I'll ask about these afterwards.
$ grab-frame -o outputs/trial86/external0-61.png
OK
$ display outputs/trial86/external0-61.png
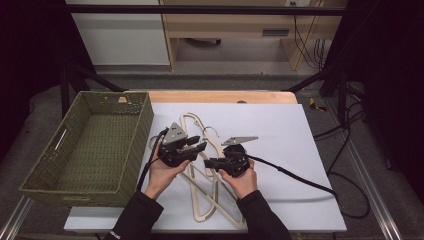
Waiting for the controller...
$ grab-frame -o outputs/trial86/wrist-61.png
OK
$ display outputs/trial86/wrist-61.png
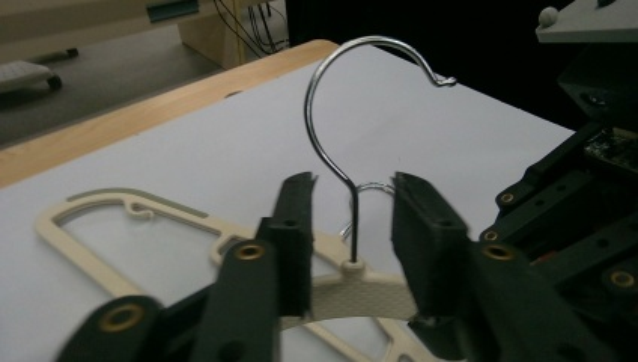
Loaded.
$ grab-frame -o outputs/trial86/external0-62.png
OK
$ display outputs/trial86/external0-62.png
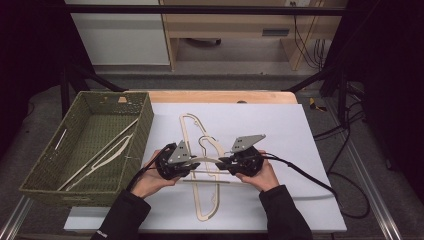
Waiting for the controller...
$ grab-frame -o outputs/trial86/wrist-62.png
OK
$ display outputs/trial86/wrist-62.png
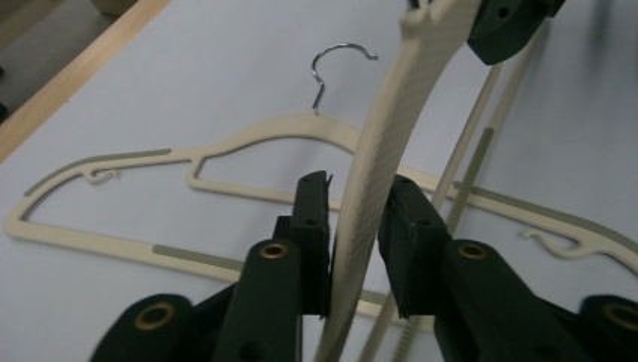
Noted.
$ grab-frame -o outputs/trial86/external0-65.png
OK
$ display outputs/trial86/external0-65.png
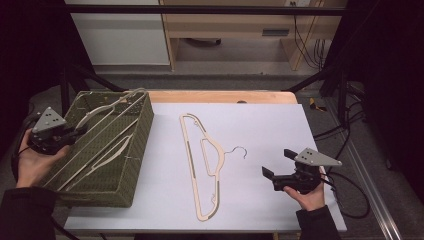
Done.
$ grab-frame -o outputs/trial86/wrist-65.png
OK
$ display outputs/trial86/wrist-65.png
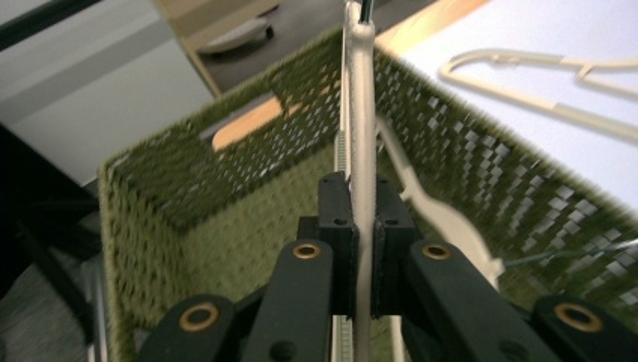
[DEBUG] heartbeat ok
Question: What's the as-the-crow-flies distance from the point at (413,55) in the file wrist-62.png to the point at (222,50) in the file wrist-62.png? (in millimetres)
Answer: 281 millimetres

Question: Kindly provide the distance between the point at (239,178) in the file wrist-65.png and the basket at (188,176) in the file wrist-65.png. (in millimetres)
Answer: 54 millimetres

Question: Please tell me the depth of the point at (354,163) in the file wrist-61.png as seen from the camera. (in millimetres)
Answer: 341 millimetres

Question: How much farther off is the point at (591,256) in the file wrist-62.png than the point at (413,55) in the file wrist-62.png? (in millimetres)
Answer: 95 millimetres

